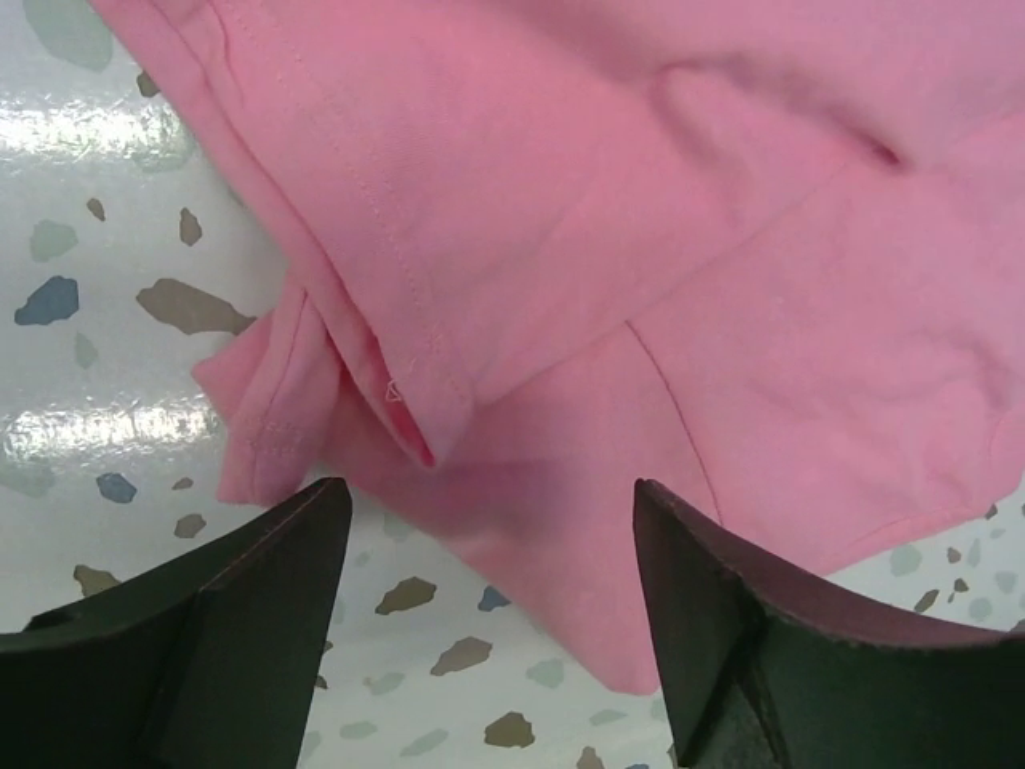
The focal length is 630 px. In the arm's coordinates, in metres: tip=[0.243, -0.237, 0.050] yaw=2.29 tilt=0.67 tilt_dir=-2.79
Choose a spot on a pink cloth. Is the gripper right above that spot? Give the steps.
Pink cloth: at (699, 247)
Spot straight below the gripper: (459, 446)
Gap right in the picture ~ 0.078 m
Gap up in the picture ~ 0.057 m
Picture right, in the arm's axes = (cos(yaw), sin(yaw)) = (cos(2.29), sin(2.29)) = (-0.659, 0.752)
Picture up, in the arm's axes = (-sin(yaw), cos(yaw)) = (-0.752, -0.659)
Move = gap right * picture right + gap up * picture up = 0.078 * (-0.659, 0.752) + 0.057 * (-0.752, -0.659) = (-0.094, 0.021) m
Goal = tip + move = (0.243, -0.237) + (-0.094, 0.021) = (0.149, -0.216) m
Length of the move = sqrt((-0.094)**2 + 0.021**2) = 0.096 m
Lined up (within 0.02 m)? 0.096 >= 0.02, so no
